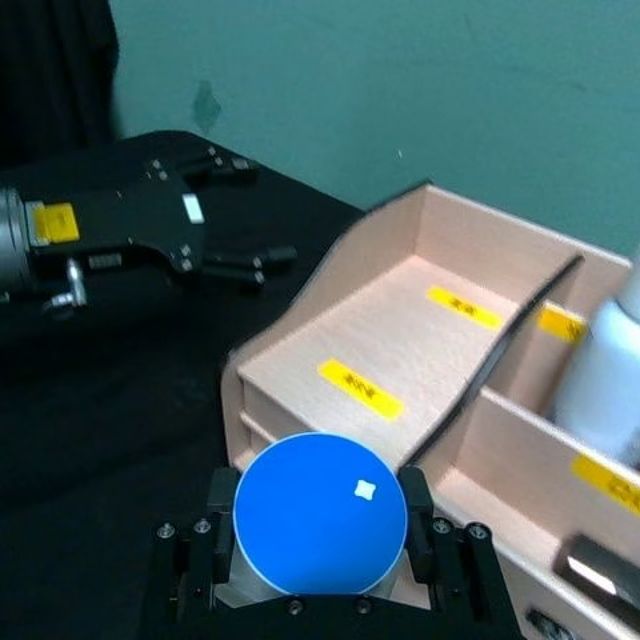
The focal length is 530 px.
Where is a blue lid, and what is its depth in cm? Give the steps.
Position in the image: (319, 519)
Opposite edges: (234, 514), (406, 514)
Span in pixels = 406 - 234 = 172 px
Actual span ≈ 4.6 cm
Distance from the camera = focal length × actual span / span in pixels = 530 × 4.6 / 172 = 14.2 cm
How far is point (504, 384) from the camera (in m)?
0.287
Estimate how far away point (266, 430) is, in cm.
30.2
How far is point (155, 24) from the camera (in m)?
0.754
